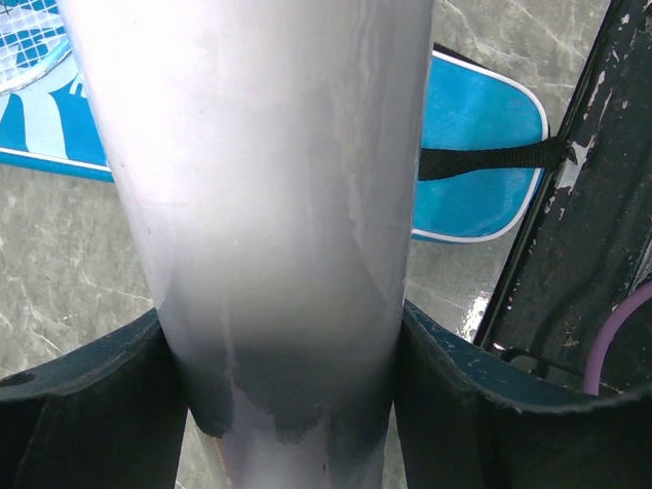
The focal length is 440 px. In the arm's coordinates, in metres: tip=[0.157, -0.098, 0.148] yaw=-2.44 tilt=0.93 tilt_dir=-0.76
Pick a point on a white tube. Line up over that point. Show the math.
White tube: pixel (270, 185)
Spot straight below the gripper: (295, 301)
Offset right in the picture ≈ 0.011 m, after correcting for the viewing angle (in raw pixels, the point is left of the landing spot)
Offset up in the picture ≈ 0.024 m
Picture right, in the arm's axes = (cos(yaw), sin(yaw)) = (cos(-2.44), sin(-2.44)) = (-0.764, -0.645)
Picture up, in the arm's axes = (-sin(yaw), cos(yaw)) = (0.645, -0.764)
Move = offset right × picture right + offset up × picture up = 0.011 × (-0.764, -0.645) + 0.024 × (0.645, -0.764) = (0.007, -0.025) m
New position = tip + move = (0.157, -0.098) + (0.007, -0.025) = (0.164, -0.123) m
Distance to move = √(0.007² + (-0.025)²) = 0.026 m
Lined up already (within 0.02 m)? 0.026 ≥ 0.02, so no
